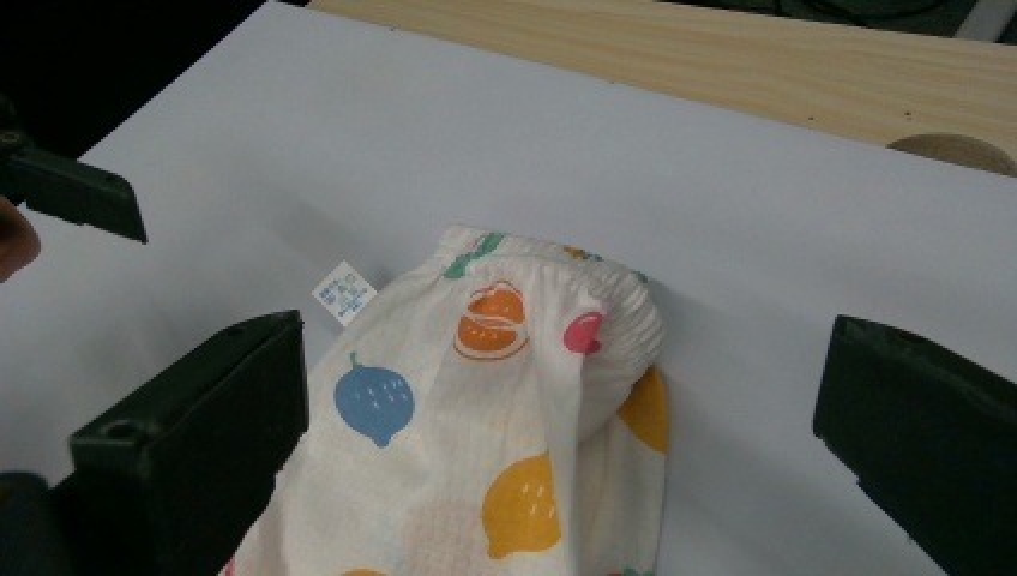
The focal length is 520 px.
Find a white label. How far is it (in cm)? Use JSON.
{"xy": [344, 294], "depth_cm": 23.4}
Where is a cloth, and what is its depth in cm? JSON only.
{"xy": [476, 466], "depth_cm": 16.4}
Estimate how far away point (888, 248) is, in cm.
18.3
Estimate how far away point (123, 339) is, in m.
0.296
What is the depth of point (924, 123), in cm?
23.3
